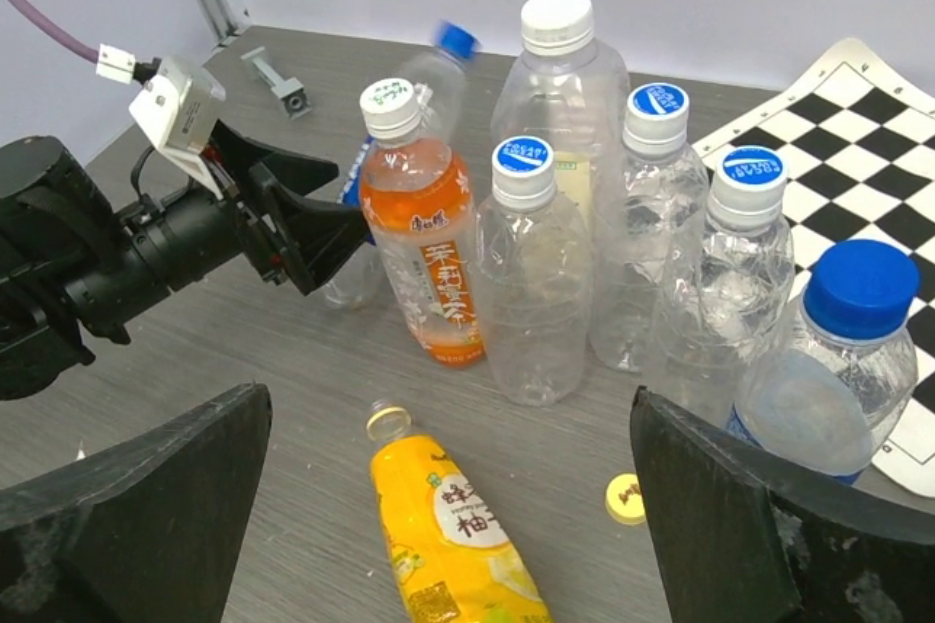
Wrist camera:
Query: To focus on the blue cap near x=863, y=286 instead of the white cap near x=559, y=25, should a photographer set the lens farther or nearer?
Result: Nearer.
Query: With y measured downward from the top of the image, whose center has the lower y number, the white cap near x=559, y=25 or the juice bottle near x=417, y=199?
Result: The white cap.
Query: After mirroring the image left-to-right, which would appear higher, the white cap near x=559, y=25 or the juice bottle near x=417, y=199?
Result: The white cap.
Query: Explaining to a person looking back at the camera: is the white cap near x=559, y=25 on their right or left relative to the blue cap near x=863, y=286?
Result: Right.
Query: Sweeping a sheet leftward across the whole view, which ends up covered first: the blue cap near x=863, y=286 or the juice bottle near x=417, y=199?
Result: The blue cap.
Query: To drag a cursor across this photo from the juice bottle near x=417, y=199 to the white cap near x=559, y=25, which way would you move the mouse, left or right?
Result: Right.
